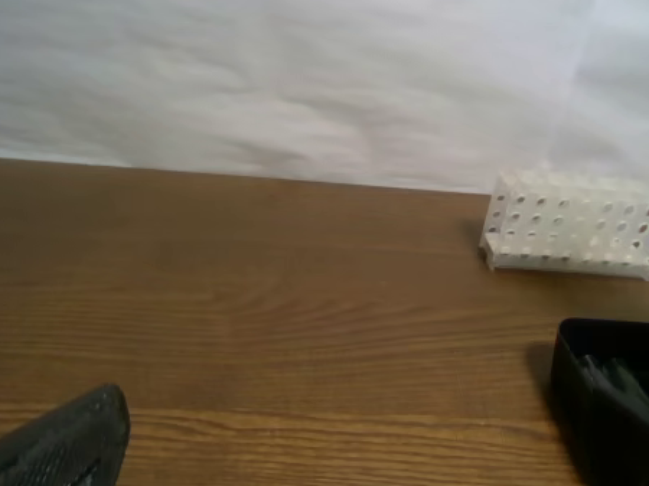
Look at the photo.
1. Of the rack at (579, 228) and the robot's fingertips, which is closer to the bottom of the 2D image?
the robot's fingertips
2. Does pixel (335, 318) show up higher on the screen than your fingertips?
yes
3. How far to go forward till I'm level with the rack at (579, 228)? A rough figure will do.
36 centimetres
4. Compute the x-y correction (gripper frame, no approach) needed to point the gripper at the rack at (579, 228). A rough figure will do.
22 centimetres right, 12 centimetres down
